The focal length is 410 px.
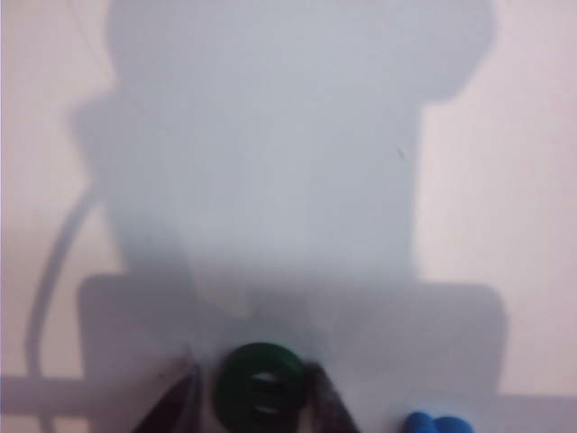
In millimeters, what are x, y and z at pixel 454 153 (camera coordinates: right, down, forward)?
(34, -13, 86)

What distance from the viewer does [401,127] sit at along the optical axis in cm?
8.6

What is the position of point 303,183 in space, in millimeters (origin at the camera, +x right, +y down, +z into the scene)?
(2, -7, 89)

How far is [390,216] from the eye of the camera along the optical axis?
8.9cm

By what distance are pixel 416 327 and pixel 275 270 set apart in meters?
0.035

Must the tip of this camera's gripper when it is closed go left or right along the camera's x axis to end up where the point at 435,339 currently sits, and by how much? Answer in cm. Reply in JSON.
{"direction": "right", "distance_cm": 4.1}

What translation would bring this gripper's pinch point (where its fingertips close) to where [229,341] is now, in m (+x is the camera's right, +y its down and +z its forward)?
(-0.006, -0.007, 0.001)

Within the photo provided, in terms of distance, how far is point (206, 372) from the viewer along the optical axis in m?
0.099

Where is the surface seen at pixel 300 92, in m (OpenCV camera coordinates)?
(0.001, -0.026, 0.085)

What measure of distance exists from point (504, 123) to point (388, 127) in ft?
0.076

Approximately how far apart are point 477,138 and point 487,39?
0.063 ft

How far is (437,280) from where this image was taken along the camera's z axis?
91 millimetres

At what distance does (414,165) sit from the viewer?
8.7cm

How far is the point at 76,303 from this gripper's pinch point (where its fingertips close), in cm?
4.6

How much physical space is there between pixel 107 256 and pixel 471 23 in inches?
3.63

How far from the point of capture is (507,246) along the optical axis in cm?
8.9

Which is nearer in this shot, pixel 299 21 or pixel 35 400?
pixel 299 21

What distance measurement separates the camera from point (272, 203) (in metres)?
0.090

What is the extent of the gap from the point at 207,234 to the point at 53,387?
0.187 ft

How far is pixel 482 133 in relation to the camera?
85 millimetres

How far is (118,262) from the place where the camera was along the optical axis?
0.313 ft

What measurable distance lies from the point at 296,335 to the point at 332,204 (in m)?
0.032
